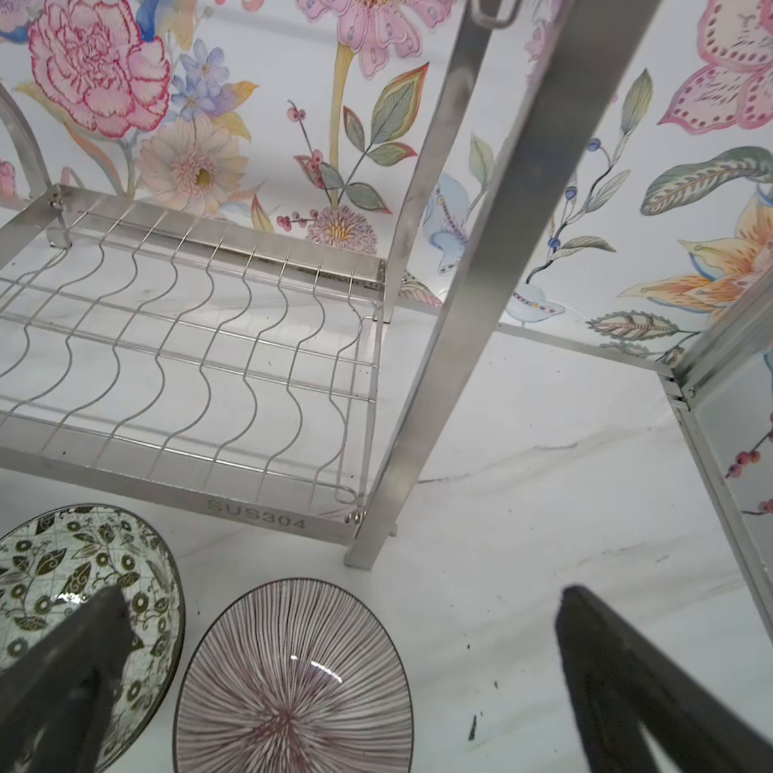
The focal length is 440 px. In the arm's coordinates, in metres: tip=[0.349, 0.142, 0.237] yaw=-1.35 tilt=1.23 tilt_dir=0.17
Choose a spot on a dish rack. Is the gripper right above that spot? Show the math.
Dish rack: pixel (143, 351)
Going straight down, the gripper lands at: (279, 727)
Error right in the picture ≈ -0.153 m
Error up in the picture ≈ 0.268 m
Picture right, in the arm's axes = (cos(yaw), sin(yaw)) = (cos(-1.35), sin(-1.35)) = (0.219, -0.976)
Picture up, in the arm's axes = (-sin(yaw), cos(yaw)) = (0.976, 0.219)
Move = error right * picture right + error up * picture up = -0.153 * (0.219, -0.976) + 0.268 * (0.976, 0.219) = (0.228, 0.208) m
Goal = tip + move = (0.349, 0.142) + (0.228, 0.208) = (0.577, 0.350) m
Distance to move = sqrt(0.228^2 + 0.208^2) = 0.309 m
Lined up (within 0.02 m)? 0.309 >= 0.02, so no
